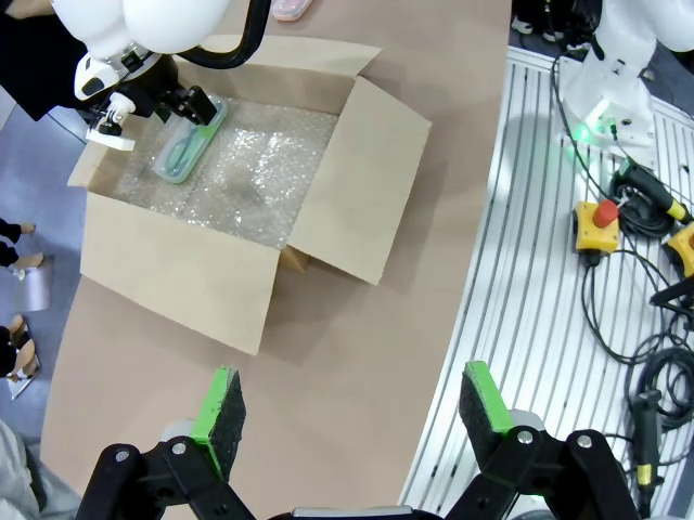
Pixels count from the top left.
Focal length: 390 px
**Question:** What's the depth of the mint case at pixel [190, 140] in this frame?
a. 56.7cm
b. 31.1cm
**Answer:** a. 56.7cm

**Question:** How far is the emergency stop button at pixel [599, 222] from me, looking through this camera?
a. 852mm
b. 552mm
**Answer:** b. 552mm

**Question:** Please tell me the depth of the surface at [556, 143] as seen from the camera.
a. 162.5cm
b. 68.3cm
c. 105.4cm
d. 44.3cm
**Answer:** b. 68.3cm

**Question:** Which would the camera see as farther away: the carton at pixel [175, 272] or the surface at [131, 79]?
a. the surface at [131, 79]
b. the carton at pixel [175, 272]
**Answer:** b. the carton at pixel [175, 272]

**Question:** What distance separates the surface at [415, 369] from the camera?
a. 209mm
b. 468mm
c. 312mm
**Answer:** b. 468mm

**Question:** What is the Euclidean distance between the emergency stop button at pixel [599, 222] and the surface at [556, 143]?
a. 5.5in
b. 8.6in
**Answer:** b. 8.6in

